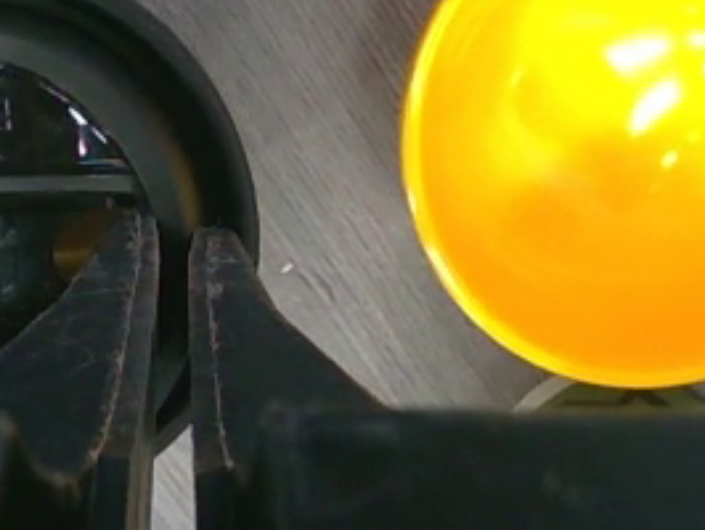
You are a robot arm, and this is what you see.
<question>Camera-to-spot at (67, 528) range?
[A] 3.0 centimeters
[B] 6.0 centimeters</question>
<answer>[B]</answer>
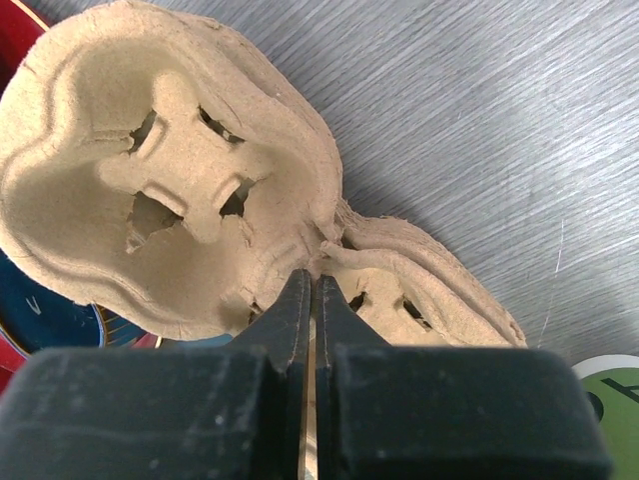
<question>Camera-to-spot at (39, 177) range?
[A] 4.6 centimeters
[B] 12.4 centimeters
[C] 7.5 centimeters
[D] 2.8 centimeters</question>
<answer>[B]</answer>
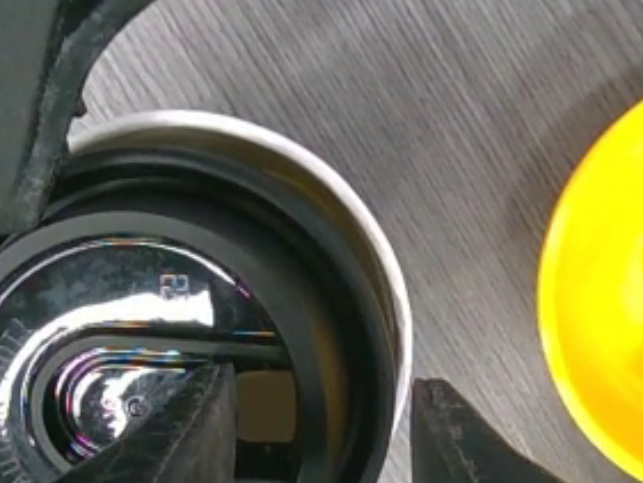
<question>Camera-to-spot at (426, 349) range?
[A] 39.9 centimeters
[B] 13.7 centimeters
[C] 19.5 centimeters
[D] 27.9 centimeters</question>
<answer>[D]</answer>
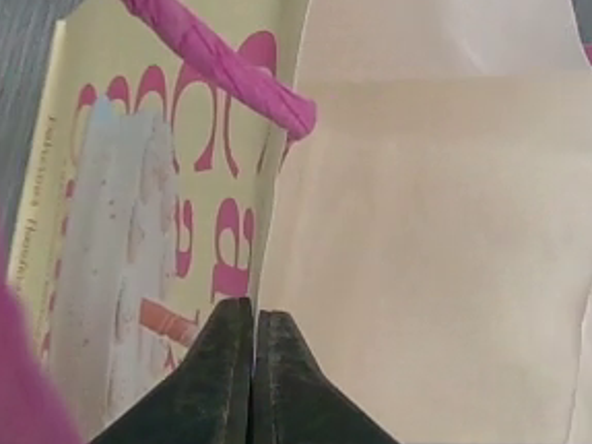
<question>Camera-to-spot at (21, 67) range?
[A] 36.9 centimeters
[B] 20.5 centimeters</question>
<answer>[A]</answer>
